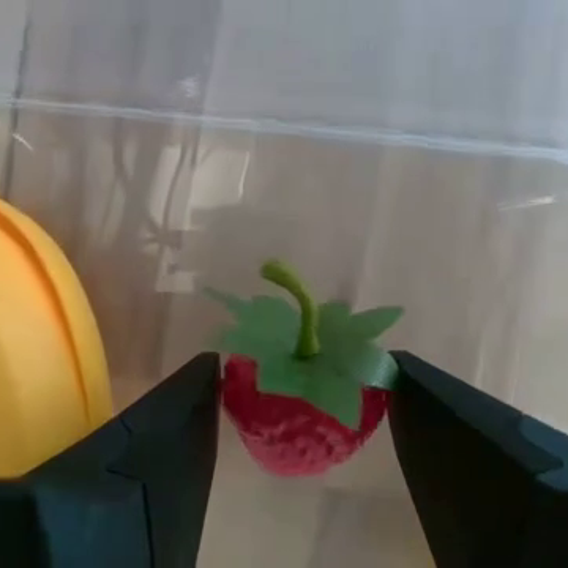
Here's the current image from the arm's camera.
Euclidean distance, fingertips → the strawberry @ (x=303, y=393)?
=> around 1.8 centimeters
